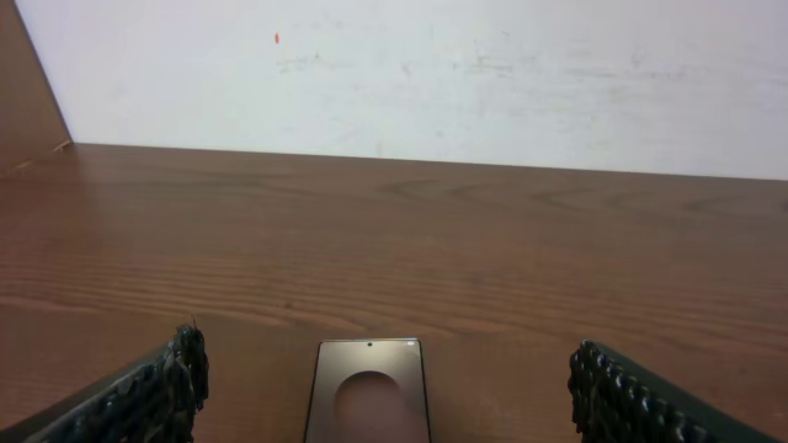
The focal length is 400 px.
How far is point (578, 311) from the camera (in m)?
0.347
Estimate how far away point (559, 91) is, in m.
0.562
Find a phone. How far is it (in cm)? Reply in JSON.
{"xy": [367, 400], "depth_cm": 26.9}
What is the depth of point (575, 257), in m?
0.414
